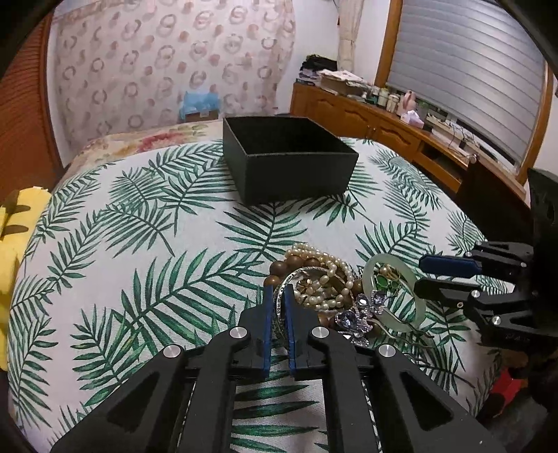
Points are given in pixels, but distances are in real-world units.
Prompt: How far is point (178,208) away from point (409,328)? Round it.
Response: As the crow flies, point (178,208) to point (409,328) is 24 cm.

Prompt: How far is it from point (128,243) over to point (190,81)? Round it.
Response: A string stretched from point (128,243) to point (190,81) would measure 202 cm.

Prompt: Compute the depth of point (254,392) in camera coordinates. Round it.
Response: Point (254,392) sits 10 cm from the camera.

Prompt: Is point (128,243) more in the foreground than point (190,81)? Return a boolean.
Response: True

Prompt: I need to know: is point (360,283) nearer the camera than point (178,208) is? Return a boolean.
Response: True

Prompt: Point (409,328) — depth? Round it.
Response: In camera coordinates, point (409,328) has a depth of 13 cm.

